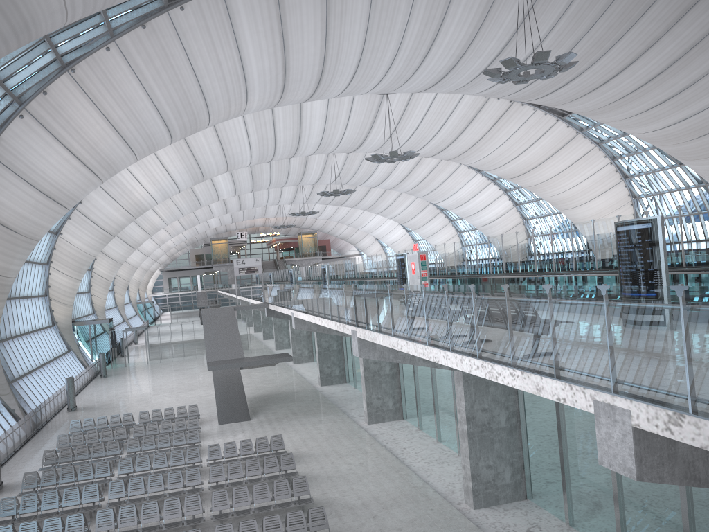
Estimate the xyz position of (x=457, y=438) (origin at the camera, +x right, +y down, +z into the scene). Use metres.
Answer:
(3.44, 5.76, 20.57)

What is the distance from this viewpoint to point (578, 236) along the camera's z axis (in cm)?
1647

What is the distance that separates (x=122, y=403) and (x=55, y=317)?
14.3 m

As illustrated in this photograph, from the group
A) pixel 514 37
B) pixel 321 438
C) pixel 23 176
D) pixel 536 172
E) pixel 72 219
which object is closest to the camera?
pixel 321 438

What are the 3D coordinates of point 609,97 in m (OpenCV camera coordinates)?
(15.54, -10.27, 37.40)

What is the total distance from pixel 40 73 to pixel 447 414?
776 inches

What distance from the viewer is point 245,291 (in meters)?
47.7

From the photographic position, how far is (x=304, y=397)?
3195 centimetres

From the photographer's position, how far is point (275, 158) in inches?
2045

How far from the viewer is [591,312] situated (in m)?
6.15

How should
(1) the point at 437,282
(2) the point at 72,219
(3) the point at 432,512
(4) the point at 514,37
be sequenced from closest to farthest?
(3) the point at 432,512, (1) the point at 437,282, (4) the point at 514,37, (2) the point at 72,219

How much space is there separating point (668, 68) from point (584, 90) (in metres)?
4.55

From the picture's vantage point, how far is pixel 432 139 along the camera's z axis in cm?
5194

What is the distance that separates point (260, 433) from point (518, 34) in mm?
23241

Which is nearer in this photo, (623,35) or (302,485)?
(302,485)

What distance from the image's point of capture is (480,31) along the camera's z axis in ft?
101

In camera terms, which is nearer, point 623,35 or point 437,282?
point 437,282

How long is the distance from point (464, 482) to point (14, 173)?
21.9 m

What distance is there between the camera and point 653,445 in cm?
578

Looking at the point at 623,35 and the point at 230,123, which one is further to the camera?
the point at 230,123

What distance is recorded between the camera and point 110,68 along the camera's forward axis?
2493 cm

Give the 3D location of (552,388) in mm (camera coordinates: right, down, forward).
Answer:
(2250, 1394, 6963)

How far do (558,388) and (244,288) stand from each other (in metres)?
43.3
